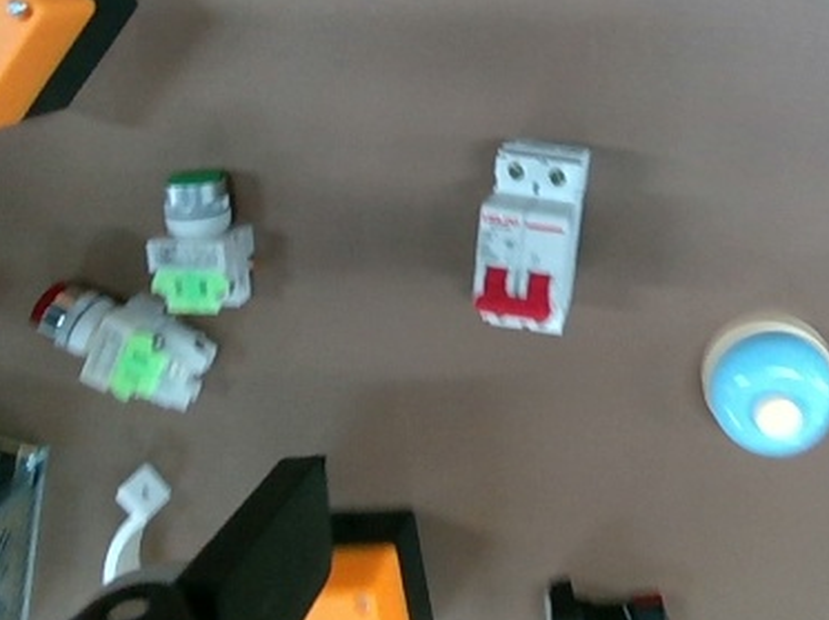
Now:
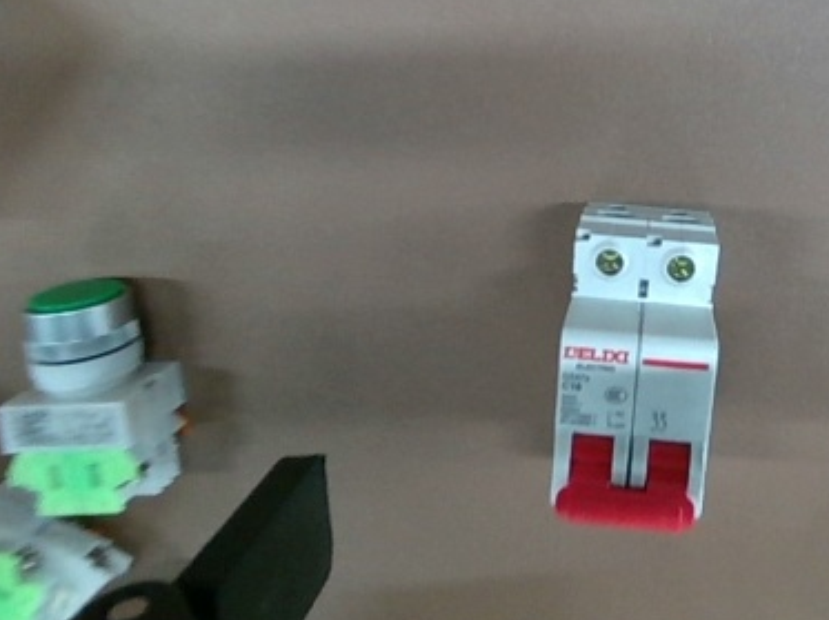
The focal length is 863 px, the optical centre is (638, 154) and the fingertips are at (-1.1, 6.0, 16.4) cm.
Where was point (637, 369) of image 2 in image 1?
[523, 230]
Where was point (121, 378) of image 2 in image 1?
[219, 231]
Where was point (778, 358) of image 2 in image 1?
[630, 244]
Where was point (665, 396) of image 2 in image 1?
[539, 247]
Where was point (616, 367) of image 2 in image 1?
[512, 228]
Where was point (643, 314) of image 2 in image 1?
[534, 203]
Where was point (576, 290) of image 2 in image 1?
[497, 187]
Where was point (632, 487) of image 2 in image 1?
[518, 298]
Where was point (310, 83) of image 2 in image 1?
[344, 50]
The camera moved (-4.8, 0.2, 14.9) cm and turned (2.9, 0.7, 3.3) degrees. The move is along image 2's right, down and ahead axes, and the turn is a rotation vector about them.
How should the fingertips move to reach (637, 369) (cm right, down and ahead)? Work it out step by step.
Match in image 1: (523, 230)
Lens distortion: small
Corrected for the turn = (523, 230) rotated by (-2.9, -0.7, -3.3) degrees = (517, 281)
Disparity in x = 517 - 637 = -120 px
Pixels from centre = 517 - 638 = -121 px
Depth = (focal length * move right - pixels from centre * move ahead) / disparity = (863 * (-4.8) - (-121) * 14.9) / (-120) = (-4142.4 - (-1802.9)) / (-120) = -2339.5 / (-120) = 19.5 cm
Right of the camera = (x - centre x) * depth / focal length = (637 - 638) * 19.5 / 863 = 0.0 cm
Down from the camera = (y - centre y) * depth / focal length = (369 - 154) * 19.5 / 863 = 4.9 cm
Offset = (right, down, depth) - fingertips = (0.0, 4.9, 19.5) - (-1.1, 6.0, 16.4) = (1.1, -1.1, 3.1) cm
Between the fingers? no
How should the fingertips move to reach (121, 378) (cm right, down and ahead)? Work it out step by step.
Match in image 1: (219, 231)
Lens distortion: small
Corrected for the turn = (219, 231) rotated by (-2.9, -0.7, -3.3) degrees = (210, 301)
Disparity in x = 210 - 121 = 89 px
Pixels from centre = 210 - 638 = -428 px
Depth = (focal length * move right - pixels from centre * move ahead) / disparity = (863 * (-4.8) - (-428) * 14.9) / 89 = (-4142.4 - (-6377.2)) / 89 = 2234.8 / 89 = 25.1 cm
Right of the camera ≈ -15.2 cm
Down from the camera ≈ 6.6 cm
Offset = (right, down, depth) - fingertips = (-15.2, 6.6, 25.1) - (-1.1, 6.0, 16.4) = (-14.1, 0.6, 8.7) cm
Between the fingers? no
